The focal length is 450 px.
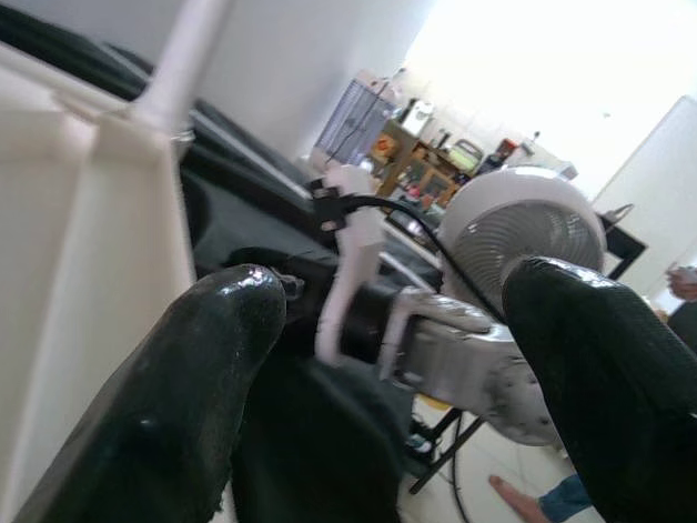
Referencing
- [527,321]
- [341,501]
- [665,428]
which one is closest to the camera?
[665,428]

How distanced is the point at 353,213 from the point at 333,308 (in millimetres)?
57

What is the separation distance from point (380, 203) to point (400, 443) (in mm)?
169

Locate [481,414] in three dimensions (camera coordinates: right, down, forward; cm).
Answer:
(7.4, 8.5, 24.8)

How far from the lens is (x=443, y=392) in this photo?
0.822 ft

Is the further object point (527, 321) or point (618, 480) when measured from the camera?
point (527, 321)

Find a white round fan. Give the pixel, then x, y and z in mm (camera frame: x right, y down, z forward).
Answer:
(525, 224), at (273, -56, 689)

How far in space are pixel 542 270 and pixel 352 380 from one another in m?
0.25

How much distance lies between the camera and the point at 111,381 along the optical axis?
6.2 cm

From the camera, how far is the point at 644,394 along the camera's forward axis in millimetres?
60

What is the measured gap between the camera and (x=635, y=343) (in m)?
0.06

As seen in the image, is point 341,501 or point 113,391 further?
point 341,501

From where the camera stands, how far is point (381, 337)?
0.855 ft

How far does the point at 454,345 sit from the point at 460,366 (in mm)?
12

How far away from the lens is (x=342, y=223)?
25.3 centimetres

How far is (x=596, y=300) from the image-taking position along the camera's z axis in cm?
7.3

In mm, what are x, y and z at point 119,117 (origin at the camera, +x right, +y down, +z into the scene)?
(-159, -100, 314)

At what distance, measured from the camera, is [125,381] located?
2.38 inches
